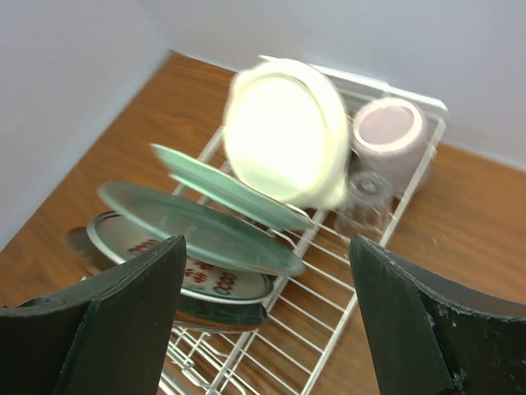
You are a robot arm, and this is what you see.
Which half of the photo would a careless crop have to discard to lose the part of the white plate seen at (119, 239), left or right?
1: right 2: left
2
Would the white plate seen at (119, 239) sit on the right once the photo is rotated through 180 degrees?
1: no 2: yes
2
